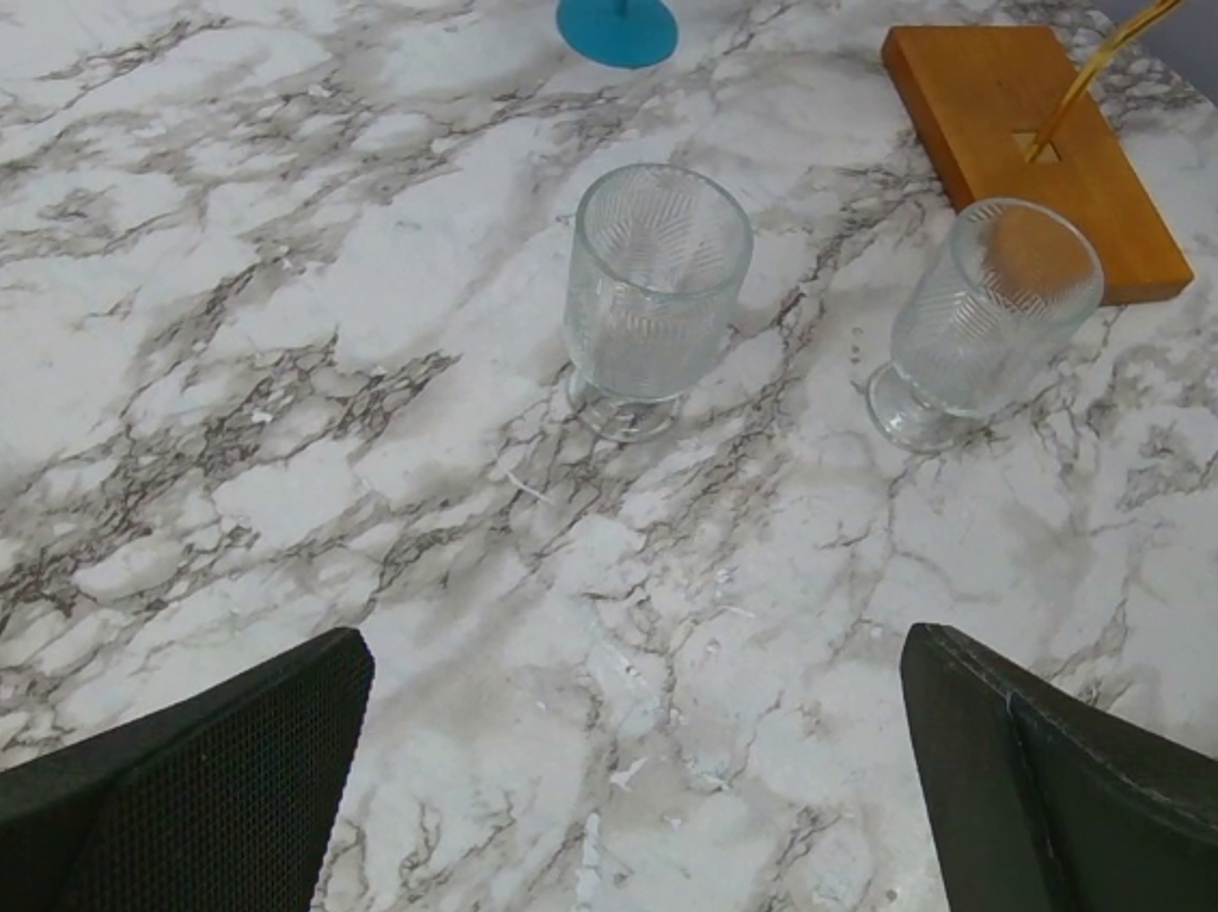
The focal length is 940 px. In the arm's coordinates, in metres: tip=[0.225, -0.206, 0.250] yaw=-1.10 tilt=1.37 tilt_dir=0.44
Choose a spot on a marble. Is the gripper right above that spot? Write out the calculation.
Marble: at (223, 443)
Going straight down, the gripper lands at: (549, 867)
Gap right in the picture: about -0.153 m
Gap up in the picture: about 0.170 m
Picture right, in the arm's axes = (cos(yaw), sin(yaw)) = (cos(-1.10), sin(-1.10)) = (0.454, -0.891)
Picture up, in the arm's axes = (-sin(yaw), cos(yaw)) = (0.891, 0.454)
Move = gap right * picture right + gap up * picture up = -0.153 * (0.454, -0.891) + 0.170 * (0.891, 0.454) = (0.082, 0.214) m
Target = tip + move = (0.225, -0.206) + (0.082, 0.214) = (0.307, 0.008) m
Distance to move = sqrt(0.082^2 + 0.214^2) = 0.229 m
Lined up (within 0.02 m)? 0.229 >= 0.02, so no
